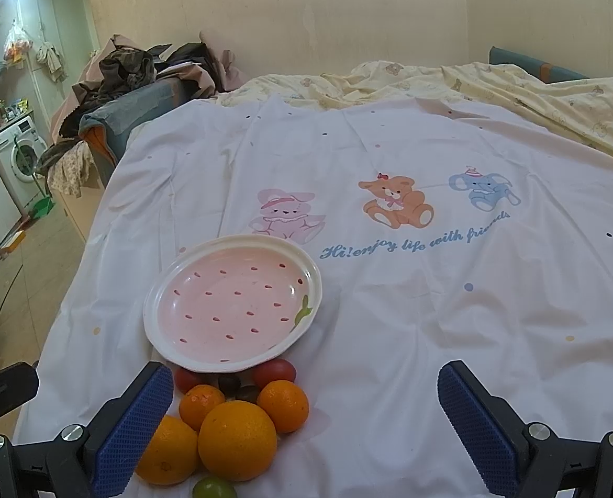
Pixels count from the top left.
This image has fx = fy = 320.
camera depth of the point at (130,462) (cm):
6.7
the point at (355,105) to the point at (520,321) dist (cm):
79.1
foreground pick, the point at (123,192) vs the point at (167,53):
point at (123,192)
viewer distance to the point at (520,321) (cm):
27.3
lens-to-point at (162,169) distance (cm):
60.5
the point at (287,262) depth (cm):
38.5
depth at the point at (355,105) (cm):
88.4
